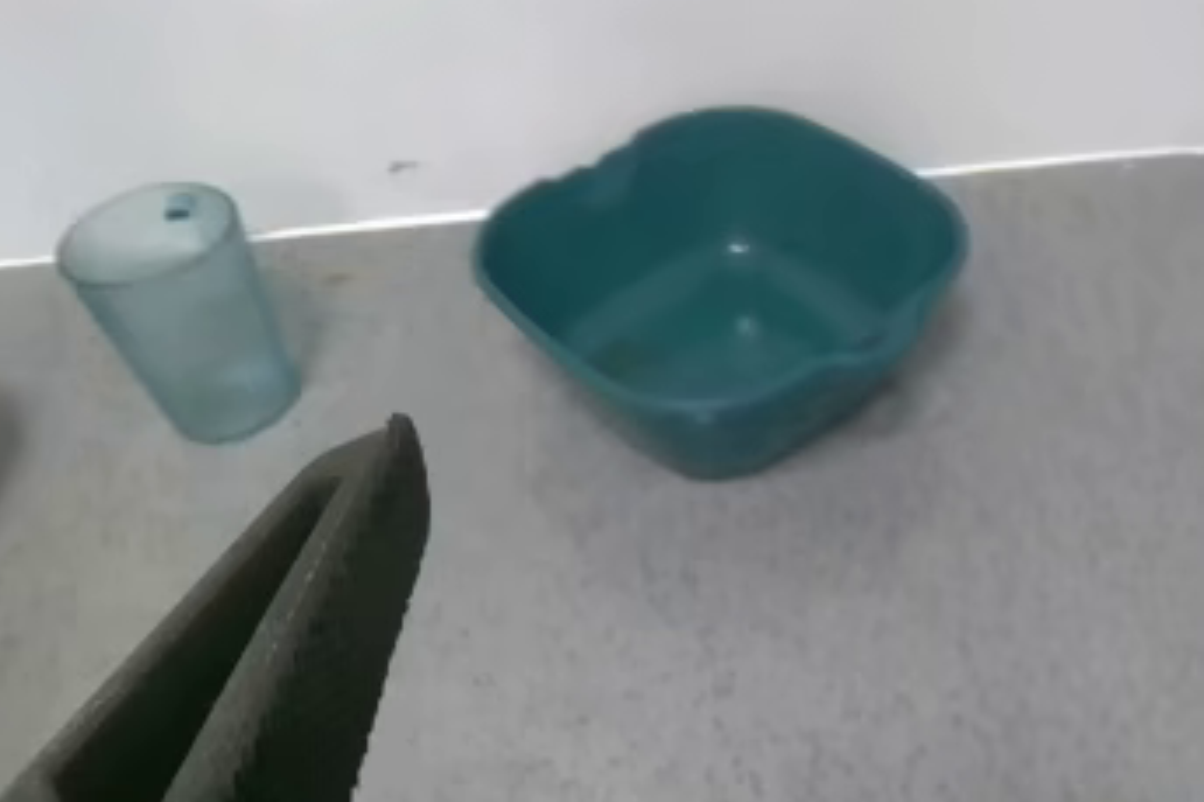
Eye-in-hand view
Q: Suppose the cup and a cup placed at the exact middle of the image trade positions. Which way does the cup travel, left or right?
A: left
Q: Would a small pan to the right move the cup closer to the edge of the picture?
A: yes
